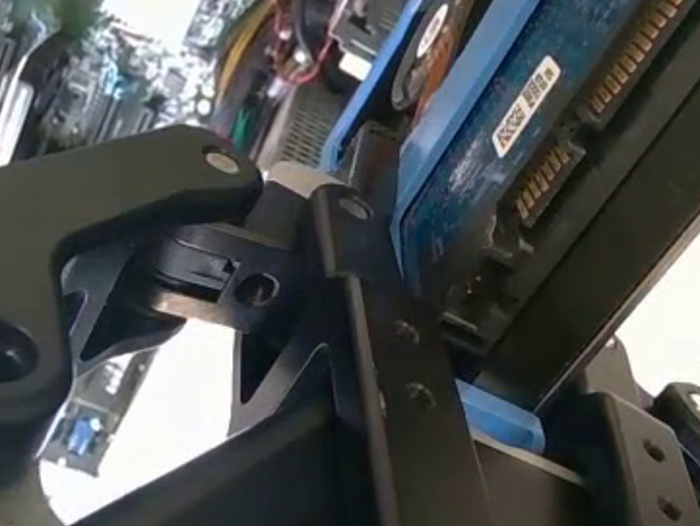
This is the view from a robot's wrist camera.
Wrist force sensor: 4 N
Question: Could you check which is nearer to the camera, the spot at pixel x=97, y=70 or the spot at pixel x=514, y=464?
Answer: The spot at pixel x=514, y=464.

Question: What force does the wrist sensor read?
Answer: 4 N

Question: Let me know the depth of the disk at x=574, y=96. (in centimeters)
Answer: 9.7 cm.

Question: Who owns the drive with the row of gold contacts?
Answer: The photo can't show who owns it.

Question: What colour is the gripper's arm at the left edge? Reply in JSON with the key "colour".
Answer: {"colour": "black"}

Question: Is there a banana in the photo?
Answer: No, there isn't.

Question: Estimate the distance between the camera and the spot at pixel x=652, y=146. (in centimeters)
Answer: 9.2 cm.

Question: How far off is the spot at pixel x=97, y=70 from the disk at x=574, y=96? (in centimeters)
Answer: 40.8 cm.

